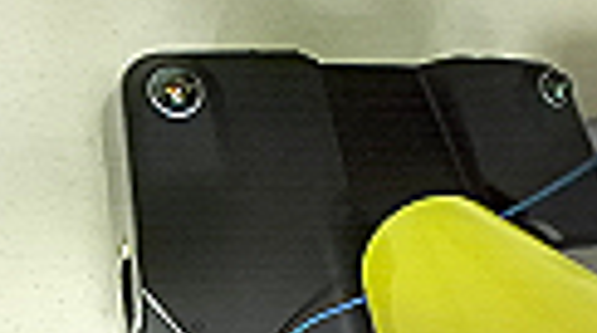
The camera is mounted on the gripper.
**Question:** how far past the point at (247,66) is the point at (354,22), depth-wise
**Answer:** About 43.1 cm

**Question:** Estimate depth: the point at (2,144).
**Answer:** About 68.2 cm

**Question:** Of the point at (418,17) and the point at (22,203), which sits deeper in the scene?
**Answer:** The point at (418,17)

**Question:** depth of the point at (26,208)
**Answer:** About 66.7 cm

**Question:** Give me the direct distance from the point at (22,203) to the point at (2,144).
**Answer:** About 9.4 cm

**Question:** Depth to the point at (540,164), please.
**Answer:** About 59.9 cm

